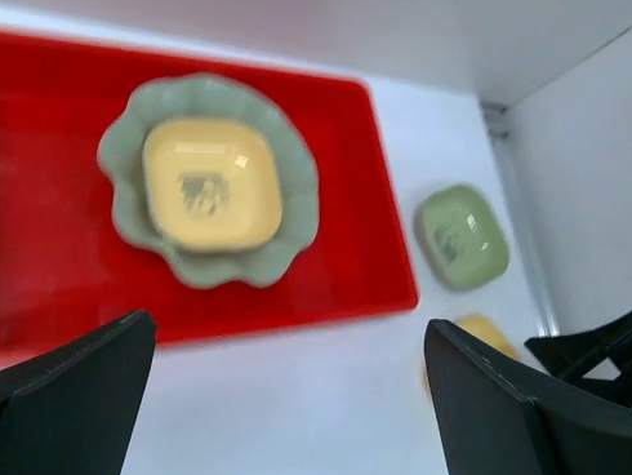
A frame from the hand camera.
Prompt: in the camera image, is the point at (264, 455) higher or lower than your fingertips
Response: lower

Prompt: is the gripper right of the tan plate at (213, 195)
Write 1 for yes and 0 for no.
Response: 1

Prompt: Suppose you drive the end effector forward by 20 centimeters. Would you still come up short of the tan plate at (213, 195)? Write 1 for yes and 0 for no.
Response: 1

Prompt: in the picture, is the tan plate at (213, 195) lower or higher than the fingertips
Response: higher

